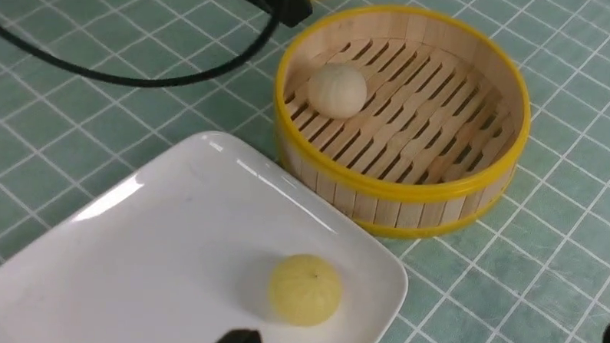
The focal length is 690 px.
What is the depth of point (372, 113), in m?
0.633
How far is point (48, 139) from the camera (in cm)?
59.5
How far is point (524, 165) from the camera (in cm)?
65.9
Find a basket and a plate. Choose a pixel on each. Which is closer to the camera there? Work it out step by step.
Basket: at (407, 164), depth ≈ 60.2 cm
Plate: at (107, 306), depth ≈ 50.8 cm
Compare the depths: 50.8 < 60.2
Closer: plate
